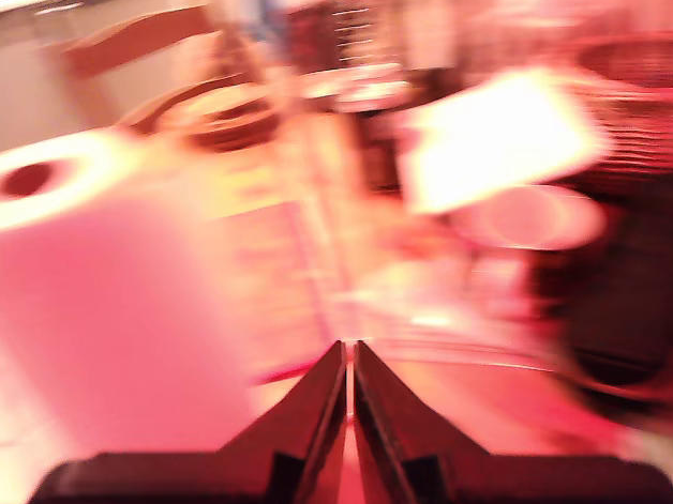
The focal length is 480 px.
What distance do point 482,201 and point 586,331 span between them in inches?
4.98

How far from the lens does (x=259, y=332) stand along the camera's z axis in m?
0.409

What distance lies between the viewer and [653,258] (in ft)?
1.084

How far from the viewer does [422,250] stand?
18.31 inches

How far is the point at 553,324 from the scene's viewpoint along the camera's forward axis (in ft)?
1.208

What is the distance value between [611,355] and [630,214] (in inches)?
6.13

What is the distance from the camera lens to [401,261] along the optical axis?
457 mm

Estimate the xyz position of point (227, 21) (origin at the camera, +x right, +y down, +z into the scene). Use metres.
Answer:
(-0.202, -0.429, 0.912)

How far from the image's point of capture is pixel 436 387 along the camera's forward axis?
0.343 meters

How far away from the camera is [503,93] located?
513 mm

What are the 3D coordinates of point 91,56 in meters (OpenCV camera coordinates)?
(-0.370, -0.297, 0.742)

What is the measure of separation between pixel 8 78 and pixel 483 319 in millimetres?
1616

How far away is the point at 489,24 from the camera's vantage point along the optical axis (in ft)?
2.045

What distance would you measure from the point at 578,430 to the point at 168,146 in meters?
0.681

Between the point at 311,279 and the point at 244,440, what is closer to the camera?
the point at 244,440

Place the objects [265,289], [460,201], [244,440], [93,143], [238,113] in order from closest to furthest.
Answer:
[244,440], [93,143], [460,201], [265,289], [238,113]

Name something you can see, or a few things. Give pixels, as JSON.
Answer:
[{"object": "roll", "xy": [109, 304]}]

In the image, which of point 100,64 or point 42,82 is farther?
point 42,82
